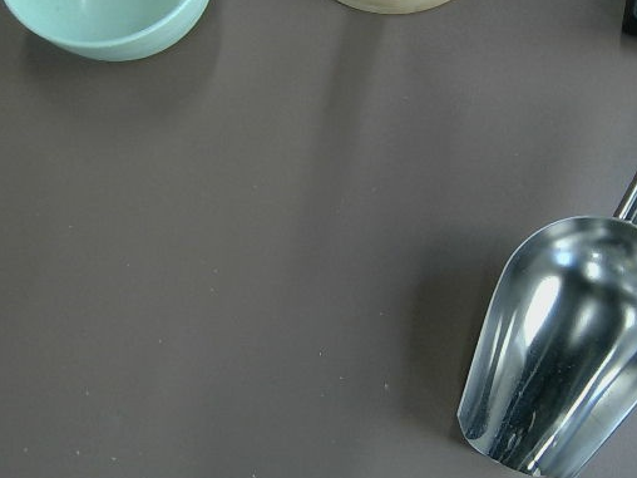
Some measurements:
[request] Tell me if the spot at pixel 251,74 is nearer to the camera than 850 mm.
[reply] Yes.
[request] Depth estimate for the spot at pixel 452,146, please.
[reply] 364 mm.
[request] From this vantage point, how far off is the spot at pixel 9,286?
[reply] 373 mm.
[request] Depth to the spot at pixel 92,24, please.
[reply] 393 mm.
